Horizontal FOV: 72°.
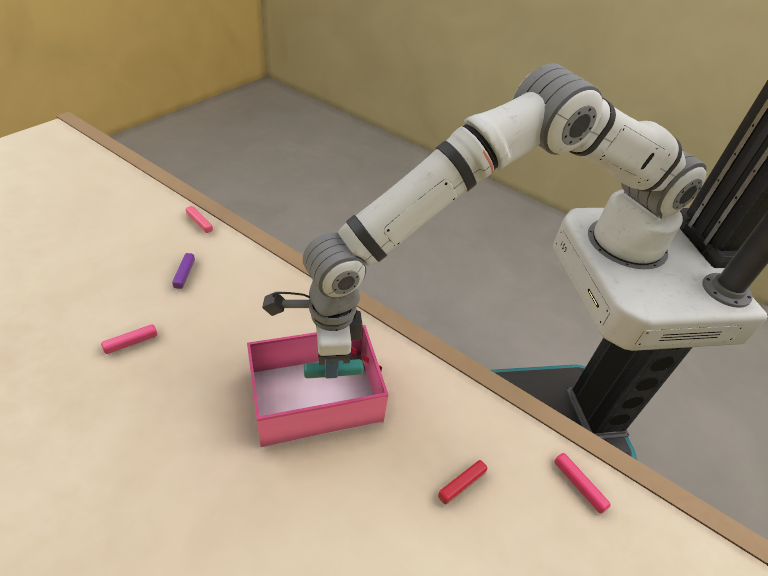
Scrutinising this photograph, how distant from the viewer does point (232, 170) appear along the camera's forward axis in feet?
9.337

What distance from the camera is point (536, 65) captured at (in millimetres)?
2523

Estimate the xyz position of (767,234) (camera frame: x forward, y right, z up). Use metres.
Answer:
(0.910, 0.662, 0.092)

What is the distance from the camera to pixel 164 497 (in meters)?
0.829

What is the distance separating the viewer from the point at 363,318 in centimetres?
113.4

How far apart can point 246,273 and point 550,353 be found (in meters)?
1.396

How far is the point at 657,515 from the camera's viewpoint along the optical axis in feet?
2.897

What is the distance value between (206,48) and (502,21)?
1.794 m

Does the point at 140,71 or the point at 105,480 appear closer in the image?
the point at 105,480

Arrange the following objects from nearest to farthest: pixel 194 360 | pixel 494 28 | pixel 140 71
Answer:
pixel 194 360
pixel 494 28
pixel 140 71

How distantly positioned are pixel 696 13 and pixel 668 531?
2024 millimetres

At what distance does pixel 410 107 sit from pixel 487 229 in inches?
37.09

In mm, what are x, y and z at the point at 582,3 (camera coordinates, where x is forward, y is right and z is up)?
(2265, 853, 1223)

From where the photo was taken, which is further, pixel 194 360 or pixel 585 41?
pixel 585 41

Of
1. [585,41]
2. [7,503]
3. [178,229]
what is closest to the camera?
[7,503]

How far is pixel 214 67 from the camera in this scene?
331.7 cm

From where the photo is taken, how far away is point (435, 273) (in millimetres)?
2414

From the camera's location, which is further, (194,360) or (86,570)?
(194,360)

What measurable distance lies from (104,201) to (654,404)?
1.976 metres

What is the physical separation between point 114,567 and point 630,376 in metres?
1.207

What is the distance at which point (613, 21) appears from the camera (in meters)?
2.230

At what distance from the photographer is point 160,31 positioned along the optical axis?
2.915 m

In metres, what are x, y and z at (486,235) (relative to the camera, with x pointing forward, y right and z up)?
(2.649, 0.515, 0.264)
